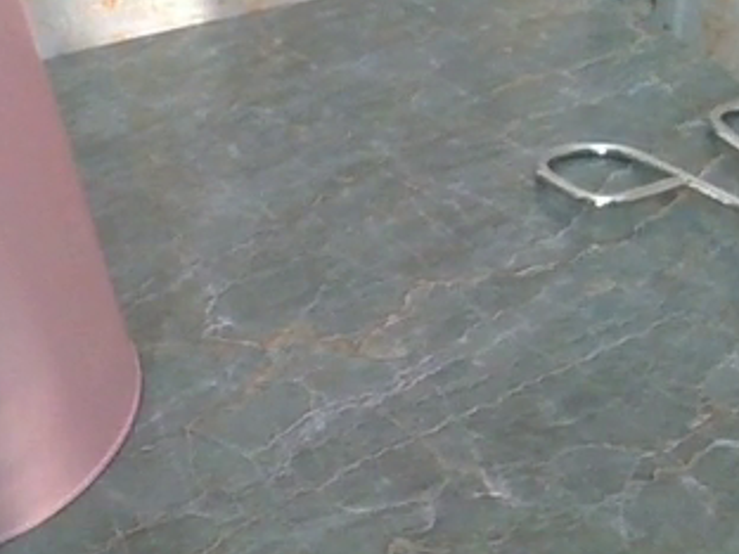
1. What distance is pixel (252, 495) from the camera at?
23.0 centimeters.
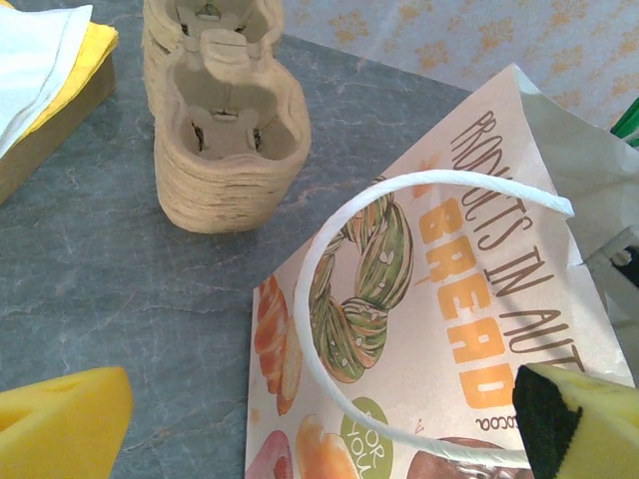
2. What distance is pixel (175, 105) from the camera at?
25.8 centimeters.
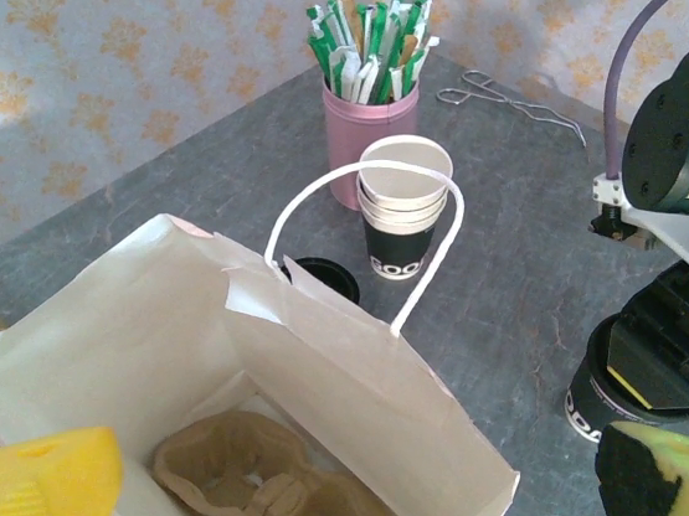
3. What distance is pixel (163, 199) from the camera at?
64.3 centimeters.
